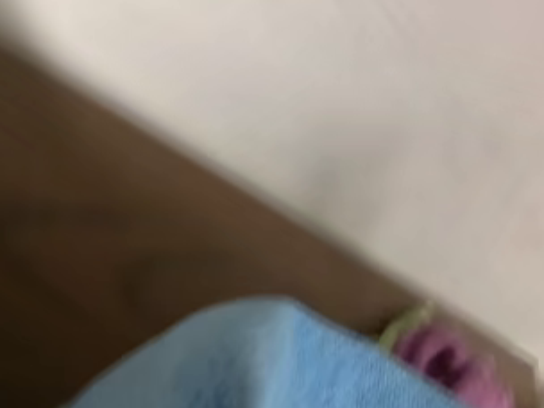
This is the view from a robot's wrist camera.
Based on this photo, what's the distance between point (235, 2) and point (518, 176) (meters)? around 0.296 m
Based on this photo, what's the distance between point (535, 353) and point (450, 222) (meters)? around 0.519 m
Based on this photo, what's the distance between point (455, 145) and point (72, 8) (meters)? around 0.295 m
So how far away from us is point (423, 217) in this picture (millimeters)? around 561 mm
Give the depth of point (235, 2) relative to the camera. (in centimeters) around 33.9 cm
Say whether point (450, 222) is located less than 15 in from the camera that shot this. no
